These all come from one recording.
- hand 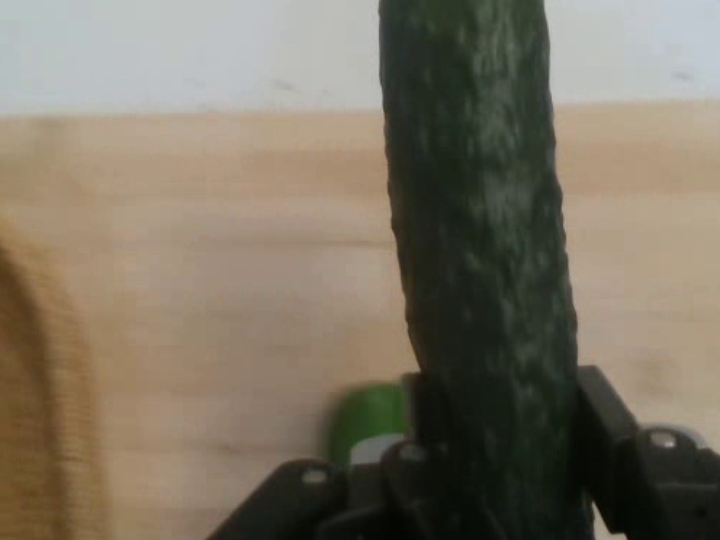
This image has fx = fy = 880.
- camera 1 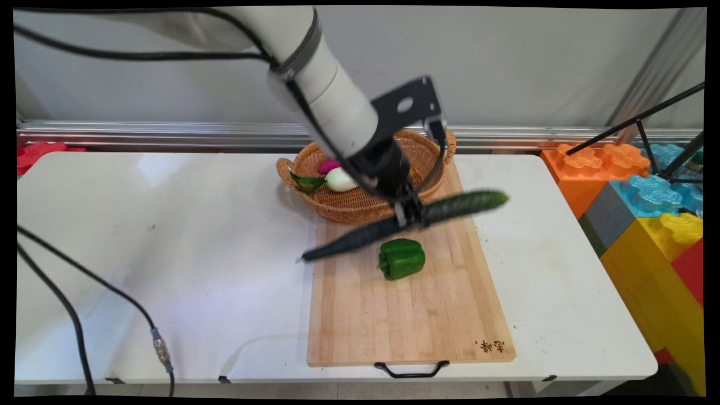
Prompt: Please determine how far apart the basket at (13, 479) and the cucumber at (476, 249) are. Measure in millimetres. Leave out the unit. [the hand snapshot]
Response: 282

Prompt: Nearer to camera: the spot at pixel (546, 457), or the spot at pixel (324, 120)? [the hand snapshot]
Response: spot at pixel (546, 457)

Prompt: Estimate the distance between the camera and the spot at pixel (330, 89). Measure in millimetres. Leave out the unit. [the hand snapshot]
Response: 434

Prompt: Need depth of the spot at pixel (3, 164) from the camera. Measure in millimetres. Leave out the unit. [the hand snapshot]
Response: 426

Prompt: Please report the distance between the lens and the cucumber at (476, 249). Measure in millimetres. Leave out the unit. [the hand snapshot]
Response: 157

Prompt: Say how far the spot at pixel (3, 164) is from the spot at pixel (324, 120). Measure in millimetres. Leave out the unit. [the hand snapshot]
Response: 157

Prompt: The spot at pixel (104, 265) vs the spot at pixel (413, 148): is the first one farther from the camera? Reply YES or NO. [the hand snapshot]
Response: YES

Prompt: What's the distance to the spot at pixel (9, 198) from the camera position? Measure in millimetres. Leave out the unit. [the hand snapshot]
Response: 420

